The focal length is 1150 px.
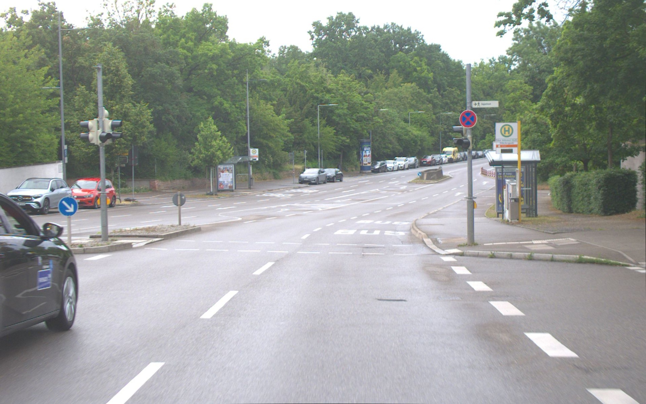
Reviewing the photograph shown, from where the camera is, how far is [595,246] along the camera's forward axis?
2372 centimetres

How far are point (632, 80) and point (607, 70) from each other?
1.43 metres

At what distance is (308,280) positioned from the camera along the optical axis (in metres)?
17.9

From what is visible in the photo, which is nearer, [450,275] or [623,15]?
[450,275]

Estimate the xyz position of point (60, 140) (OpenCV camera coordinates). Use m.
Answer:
(-16.28, -3.58, 72.05)

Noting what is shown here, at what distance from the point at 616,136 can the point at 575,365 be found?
1539 inches

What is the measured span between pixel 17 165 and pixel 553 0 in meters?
36.5

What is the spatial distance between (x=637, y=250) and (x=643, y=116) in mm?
24219

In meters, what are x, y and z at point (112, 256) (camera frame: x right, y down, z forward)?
(-4.20, 1.18, 23.23)

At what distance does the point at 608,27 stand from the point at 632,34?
78cm

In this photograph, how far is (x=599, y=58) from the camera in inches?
1441

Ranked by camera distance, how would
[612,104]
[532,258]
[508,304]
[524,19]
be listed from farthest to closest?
1. [612,104]
2. [524,19]
3. [532,258]
4. [508,304]

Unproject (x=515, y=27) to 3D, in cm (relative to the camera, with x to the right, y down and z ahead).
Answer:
(656, -570, 3889)

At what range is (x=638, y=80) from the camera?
35983 mm

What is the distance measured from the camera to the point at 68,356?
10.2 meters

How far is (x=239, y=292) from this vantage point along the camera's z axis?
51.5ft

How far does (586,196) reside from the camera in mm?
52030

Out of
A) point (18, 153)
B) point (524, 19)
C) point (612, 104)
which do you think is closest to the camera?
point (524, 19)

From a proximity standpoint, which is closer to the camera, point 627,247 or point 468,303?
point 468,303

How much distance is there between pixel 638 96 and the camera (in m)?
38.9

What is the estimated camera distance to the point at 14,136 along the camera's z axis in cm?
6483

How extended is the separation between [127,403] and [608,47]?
100ft

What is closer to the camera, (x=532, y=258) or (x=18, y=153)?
(x=532, y=258)
